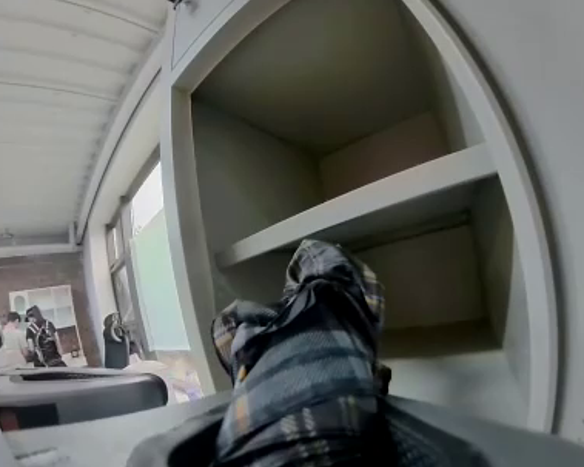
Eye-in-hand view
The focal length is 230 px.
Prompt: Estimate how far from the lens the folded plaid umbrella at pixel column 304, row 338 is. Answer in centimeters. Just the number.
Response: 8.0

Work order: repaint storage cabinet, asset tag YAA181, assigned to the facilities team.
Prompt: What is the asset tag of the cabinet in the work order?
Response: YAA181

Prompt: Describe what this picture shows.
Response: A bundled plaid item is held up in front of an empty pale cabinet with shelves, with windows and a few people in the background on the left.

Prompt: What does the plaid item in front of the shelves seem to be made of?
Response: Fabric

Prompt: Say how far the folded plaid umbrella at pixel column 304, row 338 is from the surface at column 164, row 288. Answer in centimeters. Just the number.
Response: 233.6

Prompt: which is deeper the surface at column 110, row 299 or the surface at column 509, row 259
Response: surface at column 110, row 299

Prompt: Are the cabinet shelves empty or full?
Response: Empty

